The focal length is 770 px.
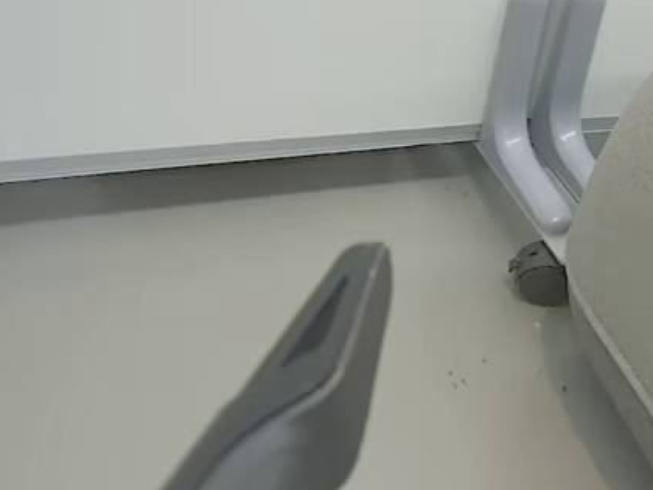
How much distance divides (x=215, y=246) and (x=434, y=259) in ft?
0.646

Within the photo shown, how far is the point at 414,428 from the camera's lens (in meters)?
0.589

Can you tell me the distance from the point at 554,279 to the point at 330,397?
0.621m

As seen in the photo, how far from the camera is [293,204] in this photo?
773mm

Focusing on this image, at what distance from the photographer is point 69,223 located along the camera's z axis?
0.736 metres

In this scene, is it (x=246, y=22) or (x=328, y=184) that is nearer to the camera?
(x=246, y=22)

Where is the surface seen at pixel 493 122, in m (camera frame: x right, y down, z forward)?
(0.164, -0.122, 0.743)

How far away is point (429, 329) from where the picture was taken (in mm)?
664

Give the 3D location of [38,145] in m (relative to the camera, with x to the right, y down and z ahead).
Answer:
(-0.218, -0.078, 0.661)

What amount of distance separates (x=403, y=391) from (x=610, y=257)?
0.684ft

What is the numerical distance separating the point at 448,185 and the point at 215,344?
30.5cm

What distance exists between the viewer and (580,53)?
71.8cm

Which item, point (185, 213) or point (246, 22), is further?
point (185, 213)

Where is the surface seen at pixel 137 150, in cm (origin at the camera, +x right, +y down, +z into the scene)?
(-15.1, -7.9, 68.6)

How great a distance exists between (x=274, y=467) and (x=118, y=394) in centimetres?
55.8

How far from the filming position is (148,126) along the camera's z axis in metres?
0.674

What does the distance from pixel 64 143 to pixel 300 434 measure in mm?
630

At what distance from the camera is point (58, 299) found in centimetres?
67.1

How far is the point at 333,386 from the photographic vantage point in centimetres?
8.1

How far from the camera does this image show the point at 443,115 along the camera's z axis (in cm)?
74.2
